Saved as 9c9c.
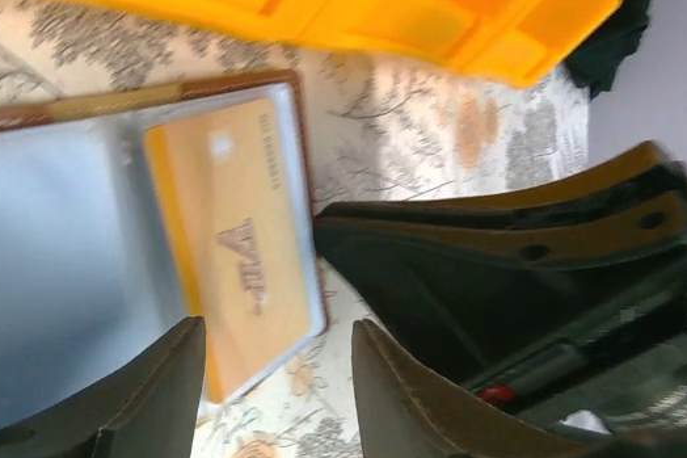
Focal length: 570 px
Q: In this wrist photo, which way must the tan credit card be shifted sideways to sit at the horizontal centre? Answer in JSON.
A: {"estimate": "right"}
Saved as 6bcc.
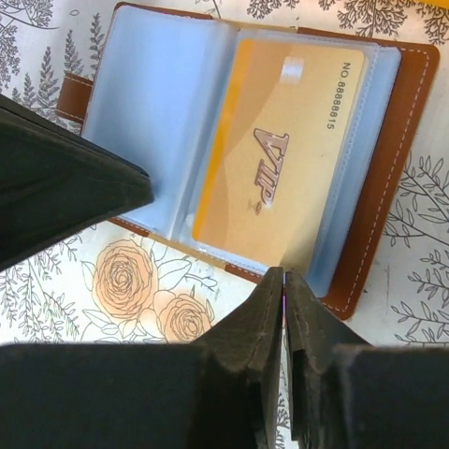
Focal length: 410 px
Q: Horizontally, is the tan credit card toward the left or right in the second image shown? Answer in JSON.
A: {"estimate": "right"}
